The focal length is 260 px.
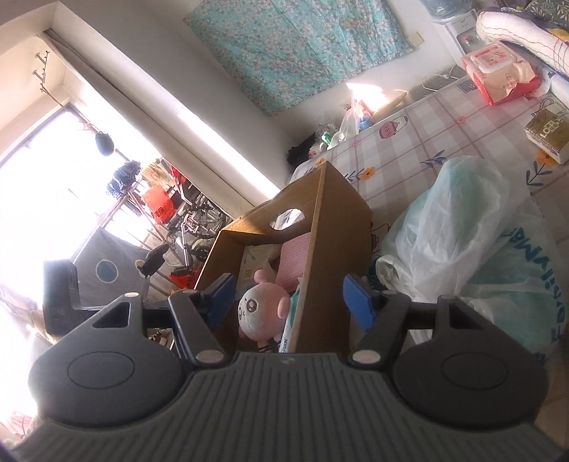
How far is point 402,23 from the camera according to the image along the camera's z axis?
4.209 feet

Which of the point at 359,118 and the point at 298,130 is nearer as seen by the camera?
the point at 359,118

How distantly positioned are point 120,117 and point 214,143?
70.9 centimetres

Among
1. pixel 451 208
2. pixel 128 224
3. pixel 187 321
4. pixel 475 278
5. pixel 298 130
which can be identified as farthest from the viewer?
pixel 128 224

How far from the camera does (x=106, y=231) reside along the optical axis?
2080mm

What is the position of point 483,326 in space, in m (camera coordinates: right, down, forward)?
(0.060, 0.034, 0.060)

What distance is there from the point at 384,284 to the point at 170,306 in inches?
7.84

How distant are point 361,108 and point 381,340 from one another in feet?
5.766

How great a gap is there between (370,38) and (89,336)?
190.2 cm

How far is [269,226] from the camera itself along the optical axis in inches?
20.43

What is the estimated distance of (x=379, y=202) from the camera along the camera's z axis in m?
0.429

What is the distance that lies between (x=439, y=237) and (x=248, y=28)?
1.924m

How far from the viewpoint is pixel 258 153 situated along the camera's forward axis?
1794 millimetres

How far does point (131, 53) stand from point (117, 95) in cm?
31.3

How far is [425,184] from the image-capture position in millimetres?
370

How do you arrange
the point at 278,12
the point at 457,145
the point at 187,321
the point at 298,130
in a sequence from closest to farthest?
the point at 187,321 < the point at 457,145 < the point at 278,12 < the point at 298,130

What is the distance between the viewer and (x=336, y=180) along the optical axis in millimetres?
380

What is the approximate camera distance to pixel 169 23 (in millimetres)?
1544

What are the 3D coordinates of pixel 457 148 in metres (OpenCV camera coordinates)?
(0.275, -0.107, 0.358)

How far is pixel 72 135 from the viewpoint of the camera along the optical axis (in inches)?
84.78

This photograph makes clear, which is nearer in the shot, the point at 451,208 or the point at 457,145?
the point at 451,208

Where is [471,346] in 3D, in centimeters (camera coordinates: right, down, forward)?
(4.8, 3.5, 5.1)

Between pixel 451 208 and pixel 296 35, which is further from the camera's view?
pixel 296 35
